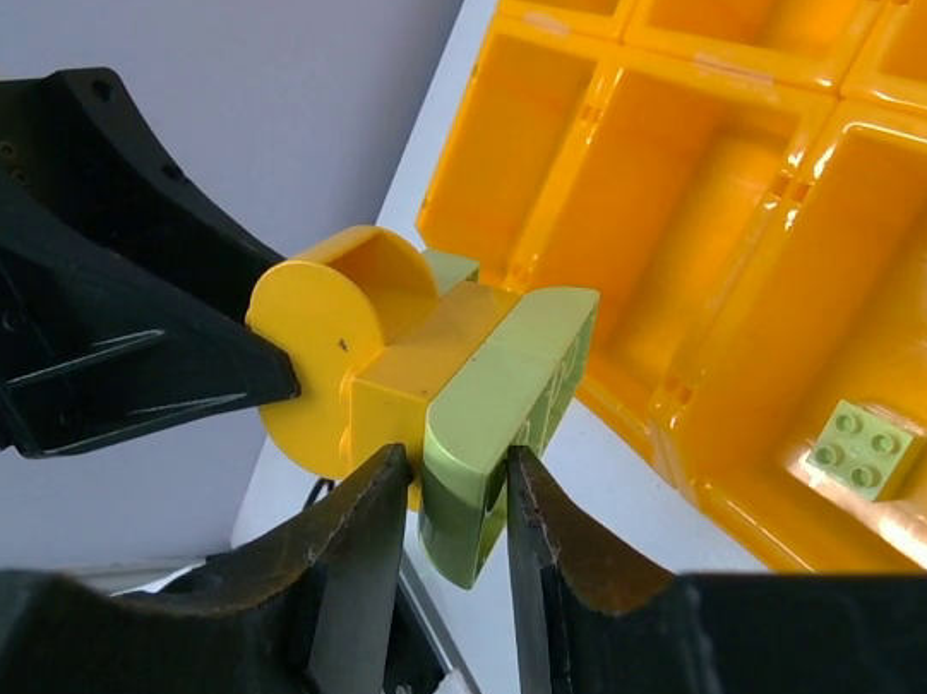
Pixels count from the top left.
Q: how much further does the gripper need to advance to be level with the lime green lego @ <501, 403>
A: about 0.6 centimeters
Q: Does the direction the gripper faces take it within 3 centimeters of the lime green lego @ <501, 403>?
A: yes
